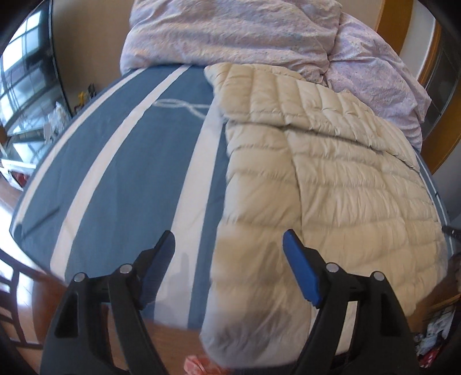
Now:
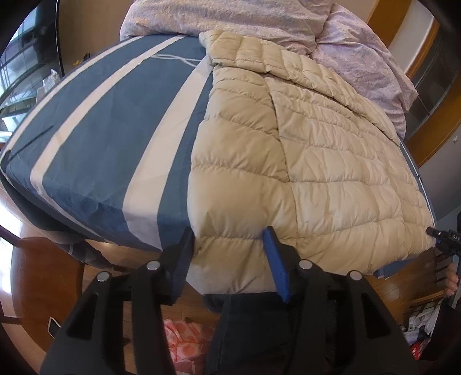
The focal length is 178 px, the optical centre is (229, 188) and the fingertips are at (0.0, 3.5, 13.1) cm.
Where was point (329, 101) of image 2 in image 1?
[353, 149]
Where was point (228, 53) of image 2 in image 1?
[240, 103]
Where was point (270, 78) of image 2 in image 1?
[291, 131]
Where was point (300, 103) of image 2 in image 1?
[325, 169]
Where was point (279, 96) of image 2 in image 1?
[303, 166]
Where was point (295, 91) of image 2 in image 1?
[319, 148]
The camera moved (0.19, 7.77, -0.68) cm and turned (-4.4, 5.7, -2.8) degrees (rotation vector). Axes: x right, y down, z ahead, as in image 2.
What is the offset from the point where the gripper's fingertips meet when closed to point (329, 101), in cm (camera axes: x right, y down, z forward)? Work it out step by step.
Match in image 1: (353, 149)
Lens distortion: too large to triangulate
Estimated depth ≈ 23.6 cm
Right of the camera ≈ 16.7 cm
Down from the camera ≈ -14.5 cm
Offset = (right, down, depth) − fingertips = (16.7, -14.5, 23.6) − (0.0, 3.5, 13.1) = (16.7, -18.0, 10.5) cm
Between the fingers? no
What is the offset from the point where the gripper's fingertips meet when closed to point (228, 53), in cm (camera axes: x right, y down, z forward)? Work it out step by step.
Match in image 1: (240, 103)
Lens distortion: too large to triangulate
Estimated depth ≈ 22.2 cm
Right of the camera ≈ -0.2 cm
Down from the camera ≈ -21.5 cm
Offset = (right, down, depth) − fingertips = (-0.2, -21.5, 22.2) − (0.0, 3.5, 13.1) = (-0.2, -25.0, 9.1) cm
Between the fingers? no
